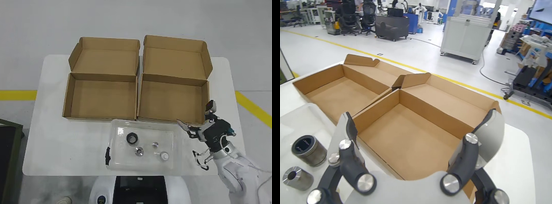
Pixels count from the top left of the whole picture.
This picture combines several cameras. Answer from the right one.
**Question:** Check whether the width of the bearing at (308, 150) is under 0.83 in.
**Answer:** No

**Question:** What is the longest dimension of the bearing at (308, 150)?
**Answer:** 3.2 in

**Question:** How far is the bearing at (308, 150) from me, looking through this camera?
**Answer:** 9.2 in

